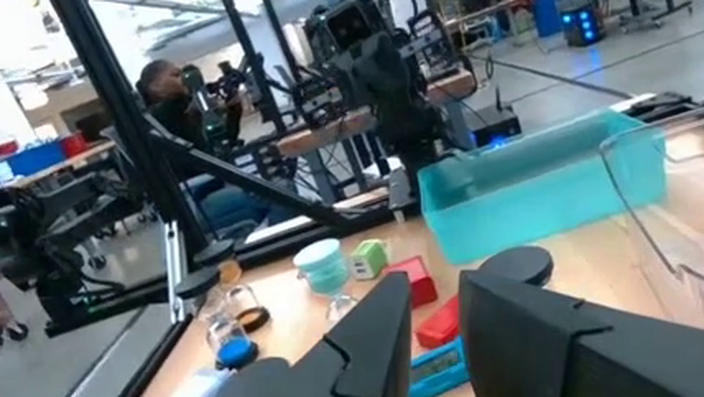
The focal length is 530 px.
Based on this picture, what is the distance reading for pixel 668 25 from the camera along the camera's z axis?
4.70 m

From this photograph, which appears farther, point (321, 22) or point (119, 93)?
point (119, 93)

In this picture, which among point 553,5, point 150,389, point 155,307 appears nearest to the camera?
point 150,389

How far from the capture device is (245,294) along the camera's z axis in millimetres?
715

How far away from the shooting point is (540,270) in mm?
296

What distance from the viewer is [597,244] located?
48.9 cm

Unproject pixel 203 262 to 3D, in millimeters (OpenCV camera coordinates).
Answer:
(-208, 90, 768)

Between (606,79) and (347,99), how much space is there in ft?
13.23

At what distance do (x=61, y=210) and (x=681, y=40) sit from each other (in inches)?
191.94

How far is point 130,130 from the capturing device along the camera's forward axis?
76.0 centimetres

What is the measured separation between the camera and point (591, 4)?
4917 millimetres

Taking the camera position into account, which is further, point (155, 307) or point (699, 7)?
point (699, 7)

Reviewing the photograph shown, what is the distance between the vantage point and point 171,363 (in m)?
0.62

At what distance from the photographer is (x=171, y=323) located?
71.7cm

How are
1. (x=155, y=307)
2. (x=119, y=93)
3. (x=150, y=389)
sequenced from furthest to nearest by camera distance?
(x=155, y=307), (x=119, y=93), (x=150, y=389)

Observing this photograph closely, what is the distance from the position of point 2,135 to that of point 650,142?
474.2 centimetres

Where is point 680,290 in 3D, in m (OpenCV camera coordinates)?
(0.247, 0.069, 0.383)

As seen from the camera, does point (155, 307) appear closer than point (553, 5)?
Yes

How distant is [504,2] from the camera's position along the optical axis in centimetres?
480.5

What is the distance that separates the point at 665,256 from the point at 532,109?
3653 millimetres

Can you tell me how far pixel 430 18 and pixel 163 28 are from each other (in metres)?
4.03

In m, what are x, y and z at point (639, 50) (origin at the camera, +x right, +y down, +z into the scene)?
(2.441, -1.260, 4.369)

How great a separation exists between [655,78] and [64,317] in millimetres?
3908
